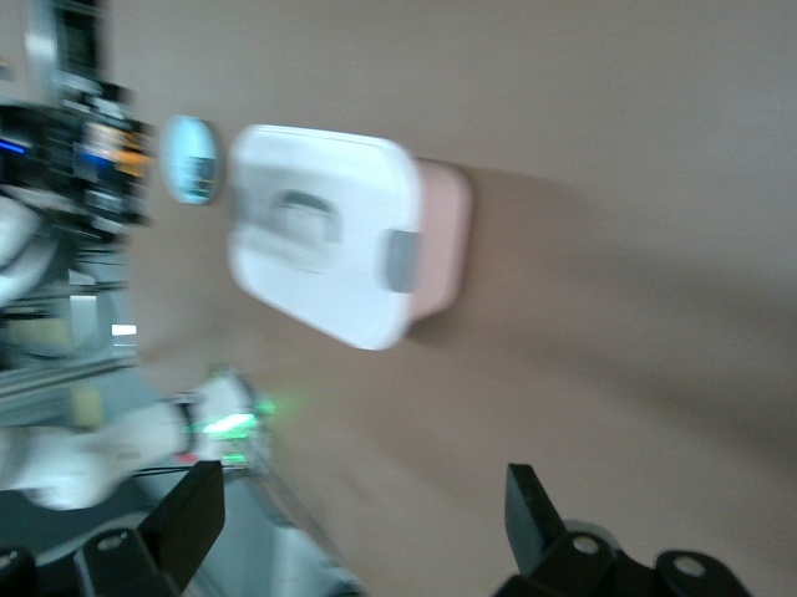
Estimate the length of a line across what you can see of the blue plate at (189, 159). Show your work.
Physical span ≈ 19.0 cm
Edges: (190, 116), (190, 203)
Span in pixels = 203 - 116 = 87 px
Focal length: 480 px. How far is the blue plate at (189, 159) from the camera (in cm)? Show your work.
Depth = focal length × physical span / span in pixels = 480 × 19.0 / 87 = 104.8 cm
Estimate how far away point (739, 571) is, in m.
0.472
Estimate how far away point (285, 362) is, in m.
0.963
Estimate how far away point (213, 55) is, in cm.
97.5
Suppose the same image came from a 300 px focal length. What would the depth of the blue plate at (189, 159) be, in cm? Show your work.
Depth = focal length × physical span / span in pixels = 300 × 19.0 / 87 = 65.5 cm
